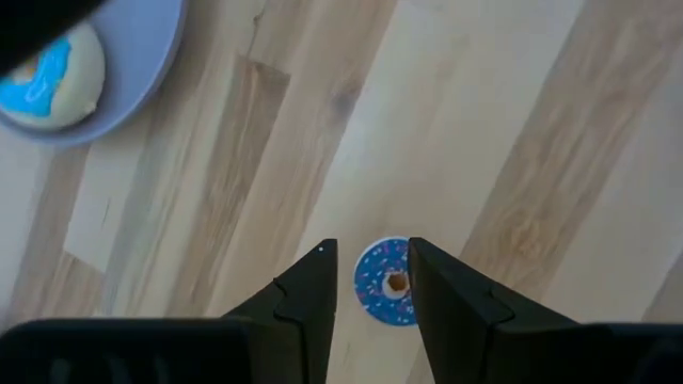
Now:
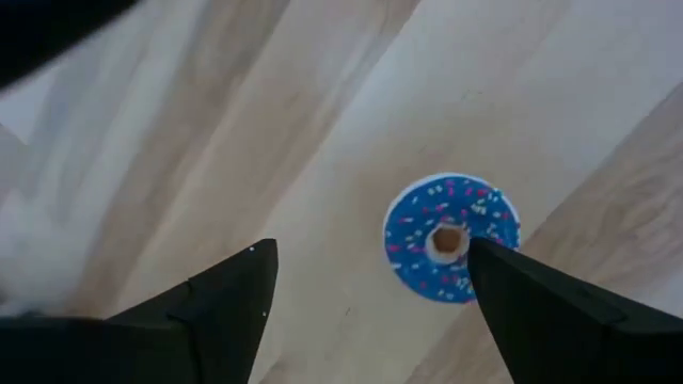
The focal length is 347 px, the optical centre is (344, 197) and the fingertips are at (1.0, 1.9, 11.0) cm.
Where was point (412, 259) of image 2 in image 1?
[375, 300]
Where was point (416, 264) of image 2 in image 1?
[378, 303]
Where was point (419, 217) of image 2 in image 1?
[372, 271]
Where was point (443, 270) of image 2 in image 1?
[397, 303]
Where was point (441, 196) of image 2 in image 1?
[381, 255]
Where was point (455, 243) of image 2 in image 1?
[403, 283]
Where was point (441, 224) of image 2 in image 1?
[389, 272]
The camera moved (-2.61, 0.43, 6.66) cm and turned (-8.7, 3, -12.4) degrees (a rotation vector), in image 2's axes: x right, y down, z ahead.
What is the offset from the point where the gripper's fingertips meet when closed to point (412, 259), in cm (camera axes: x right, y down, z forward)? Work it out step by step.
In image 1: (375, 300)
Lens distortion: small
With the camera's turn undone = (375, 300) rotated by (8.7, -3, 12.4) degrees = (340, 247)
Disparity in x = 340 - 412 = -72 px
Pixels from centre = 340 - 344 = -4 px
Depth = (focal length * move right - pixels from centre * move ahead) / disparity = (347 * (-2.61) - (-4) * 6.66) / (-72) = (-905.67 - (-26.64)) / (-72) = -879.03 / (-72) = 12.2 cm
Right of the camera = (x - centre x) * depth / focal length = (412 - 344) * 12.2 / 347 = 2.4 cm
Down from the camera = (y - centre y) * depth / focal length = (259 - 197) * 12.2 / 347 = 2.2 cm
Offset = (right, down, depth) - fingertips = (2.4, 2.2, 12.2) - (1.0, 1.9, 11.0) = (1.4, 0.3, 1.2) cm
Between the fingers? maybe
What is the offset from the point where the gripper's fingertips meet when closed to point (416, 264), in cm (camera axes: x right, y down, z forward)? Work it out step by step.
In image 1: (378, 303)
Lens distortion: small
With the camera's turn undone = (378, 303) rotated by (8.7, -3, 12.4) degrees = (342, 250)
Disparity in x = 342 - 416 = -74 px
Pixels from centre = 342 - 344 = -2 px
Depth = (focal length * move right - pixels from centre * move ahead) / disparity = (347 * (-2.61) - (-2) * 6.66) / (-74) = (-905.67 - (-13.32)) / (-74) = -892.35 / (-74) = 12.1 cm
Right of the camera = (x - centre x) * depth / focal length = (416 - 344) * 12.1 / 347 = 2.5 cm
Down from the camera = (y - centre y) * depth / focal length = (264 - 197) * 12.1 / 347 = 2.3 cm
Offset = (right, down, depth) - fingertips = (2.5, 2.3, 12.1) - (1.0, 1.9, 11.0) = (1.5, 0.4, 1.1) cm
Between the fingers? maybe
